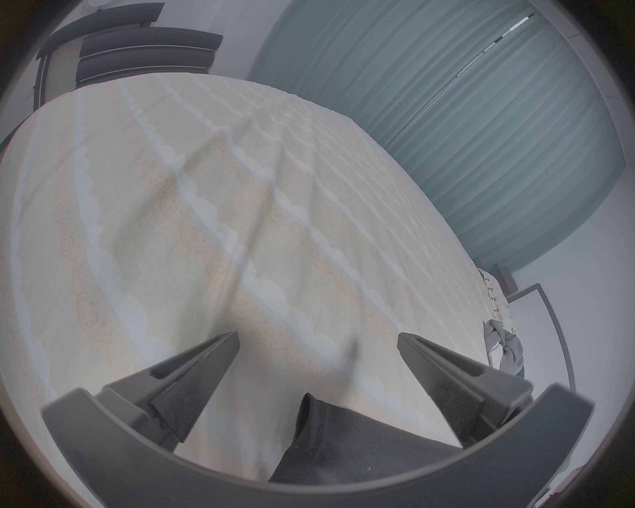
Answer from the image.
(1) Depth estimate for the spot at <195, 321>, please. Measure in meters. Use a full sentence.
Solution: Seen from the camera, the spot at <195, 321> lies at a depth of 0.078 meters.
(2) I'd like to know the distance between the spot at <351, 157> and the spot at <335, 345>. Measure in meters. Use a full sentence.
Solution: The vector from the spot at <351, 157> to the spot at <335, 345> has a length of 0.404 meters.
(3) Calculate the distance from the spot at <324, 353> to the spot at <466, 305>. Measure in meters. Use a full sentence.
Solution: The distance from the spot at <324, 353> to the spot at <466, 305> is 0.502 meters.
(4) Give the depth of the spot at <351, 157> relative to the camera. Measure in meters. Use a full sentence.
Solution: As far as I can tell, the spot at <351, 157> is 0.378 meters from the camera.
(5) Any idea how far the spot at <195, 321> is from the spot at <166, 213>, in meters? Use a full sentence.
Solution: A straight line from the spot at <195, 321> to the spot at <166, 213> would be 0.076 meters long.
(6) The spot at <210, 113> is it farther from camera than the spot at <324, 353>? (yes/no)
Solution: yes
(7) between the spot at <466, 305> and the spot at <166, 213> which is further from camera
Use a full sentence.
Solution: Between the spot at <466, 305> and the spot at <166, 213>, the one lying at greater depth is the spot at <466, 305>.
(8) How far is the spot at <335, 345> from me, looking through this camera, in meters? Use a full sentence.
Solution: The camera depth at the spot at <335, 345> is 0.119 meters.
